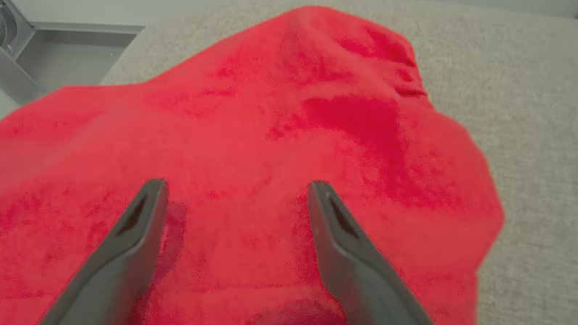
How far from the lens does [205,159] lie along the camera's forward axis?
0.150 meters

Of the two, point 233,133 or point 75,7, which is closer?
point 233,133

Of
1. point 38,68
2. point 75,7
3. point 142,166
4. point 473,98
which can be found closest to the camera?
point 142,166

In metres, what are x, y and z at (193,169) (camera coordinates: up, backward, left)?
(-0.003, -0.146, 0.040)

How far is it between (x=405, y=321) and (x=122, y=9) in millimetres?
692

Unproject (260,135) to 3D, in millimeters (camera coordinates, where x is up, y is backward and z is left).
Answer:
(12, -163, 13)

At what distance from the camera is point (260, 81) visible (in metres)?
0.181

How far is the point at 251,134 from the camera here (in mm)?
163

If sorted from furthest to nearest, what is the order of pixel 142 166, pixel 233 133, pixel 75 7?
pixel 75 7 > pixel 233 133 > pixel 142 166

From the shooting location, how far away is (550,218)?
0.157m

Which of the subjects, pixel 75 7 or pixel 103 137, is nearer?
pixel 103 137

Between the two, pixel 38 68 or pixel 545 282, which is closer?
pixel 545 282

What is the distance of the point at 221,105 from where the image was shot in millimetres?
173

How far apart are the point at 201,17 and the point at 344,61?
11.8cm

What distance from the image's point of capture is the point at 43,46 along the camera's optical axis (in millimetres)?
708

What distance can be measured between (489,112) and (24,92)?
60.0cm

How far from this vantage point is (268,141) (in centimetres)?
16.2

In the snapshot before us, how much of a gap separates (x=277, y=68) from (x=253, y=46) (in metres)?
0.021

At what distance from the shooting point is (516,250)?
15.1cm

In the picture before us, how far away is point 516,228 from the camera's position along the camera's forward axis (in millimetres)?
155

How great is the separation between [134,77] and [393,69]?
5.81 inches

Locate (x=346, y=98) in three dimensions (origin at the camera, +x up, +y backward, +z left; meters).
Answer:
(0.029, -0.166, -0.025)

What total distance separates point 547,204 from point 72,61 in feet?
2.621
